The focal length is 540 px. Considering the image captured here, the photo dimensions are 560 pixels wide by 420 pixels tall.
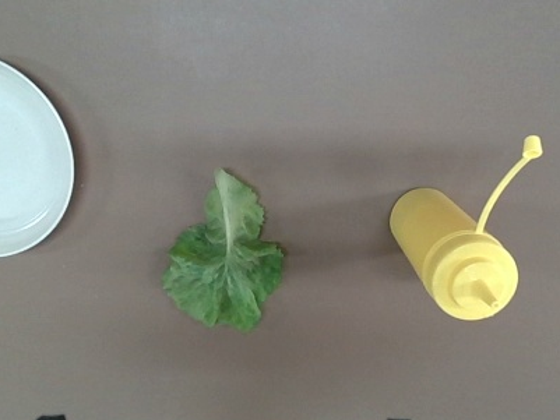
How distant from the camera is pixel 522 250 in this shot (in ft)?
1.815

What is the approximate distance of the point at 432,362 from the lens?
0.589 metres

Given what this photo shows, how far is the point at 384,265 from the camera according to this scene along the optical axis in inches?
22.02

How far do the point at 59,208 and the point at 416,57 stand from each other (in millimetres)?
371

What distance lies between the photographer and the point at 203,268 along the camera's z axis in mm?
540

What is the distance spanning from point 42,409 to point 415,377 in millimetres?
431

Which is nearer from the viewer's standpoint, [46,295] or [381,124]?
[381,124]

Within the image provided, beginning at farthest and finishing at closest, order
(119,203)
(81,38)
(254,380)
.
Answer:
(254,380), (119,203), (81,38)

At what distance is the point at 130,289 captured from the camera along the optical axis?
1.872ft

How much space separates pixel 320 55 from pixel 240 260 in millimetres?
210

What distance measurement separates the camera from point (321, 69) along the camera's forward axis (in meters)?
0.507

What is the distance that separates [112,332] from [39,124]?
232mm

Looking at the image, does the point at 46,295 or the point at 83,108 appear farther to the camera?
the point at 46,295

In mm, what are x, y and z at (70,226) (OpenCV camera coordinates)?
(-216, 17, 551)

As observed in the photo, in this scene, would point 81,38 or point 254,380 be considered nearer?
point 81,38

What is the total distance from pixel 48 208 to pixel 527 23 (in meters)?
0.485

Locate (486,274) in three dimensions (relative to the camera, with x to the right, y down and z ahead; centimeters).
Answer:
(14.4, 4.5, 37.7)

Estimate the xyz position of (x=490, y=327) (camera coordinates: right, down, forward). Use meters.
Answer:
(0.226, 0.126, 0.577)

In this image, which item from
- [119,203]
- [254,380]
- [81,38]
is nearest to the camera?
[81,38]

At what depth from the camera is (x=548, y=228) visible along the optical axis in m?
0.546

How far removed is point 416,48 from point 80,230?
14.76 inches

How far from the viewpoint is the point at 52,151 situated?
0.523 m

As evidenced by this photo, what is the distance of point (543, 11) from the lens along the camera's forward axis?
491 mm
